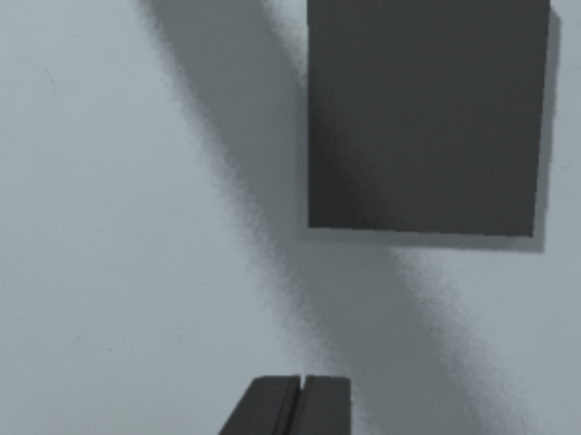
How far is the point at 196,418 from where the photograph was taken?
37.6 centimetres

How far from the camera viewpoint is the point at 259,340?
1.172 feet

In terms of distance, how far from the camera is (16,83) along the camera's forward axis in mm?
361

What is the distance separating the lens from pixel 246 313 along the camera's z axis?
0.36 metres

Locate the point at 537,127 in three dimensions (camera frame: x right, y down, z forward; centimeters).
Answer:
(11.3, -4.1, 27.6)

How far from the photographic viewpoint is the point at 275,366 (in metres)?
0.36

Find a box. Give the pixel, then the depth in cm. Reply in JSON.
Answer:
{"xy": [424, 106], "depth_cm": 28.7}

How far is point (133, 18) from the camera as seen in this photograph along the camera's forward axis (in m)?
0.34

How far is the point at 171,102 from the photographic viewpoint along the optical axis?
343 mm

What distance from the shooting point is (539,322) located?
317 mm
